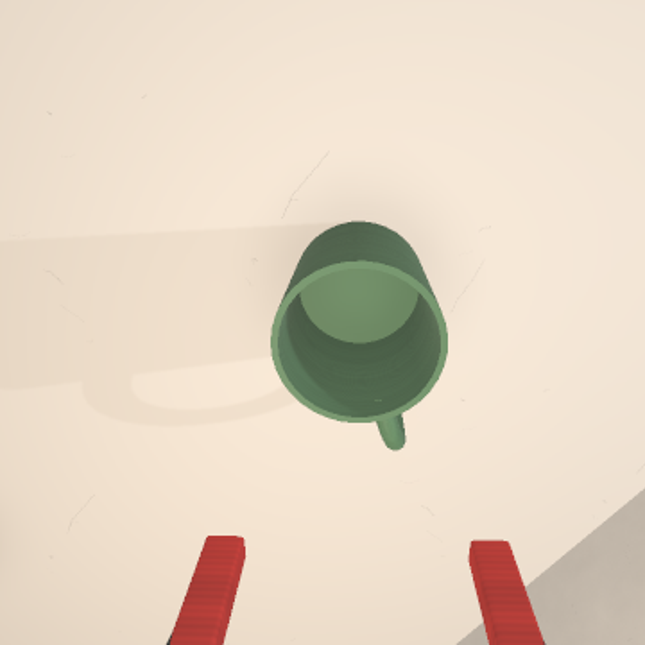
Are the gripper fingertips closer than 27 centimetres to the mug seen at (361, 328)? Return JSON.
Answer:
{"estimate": true}
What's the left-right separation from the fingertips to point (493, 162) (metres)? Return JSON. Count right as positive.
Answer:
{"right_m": 0.069}
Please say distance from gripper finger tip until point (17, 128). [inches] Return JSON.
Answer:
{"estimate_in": 10.5}
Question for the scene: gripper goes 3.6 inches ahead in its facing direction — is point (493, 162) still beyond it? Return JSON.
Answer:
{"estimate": true}
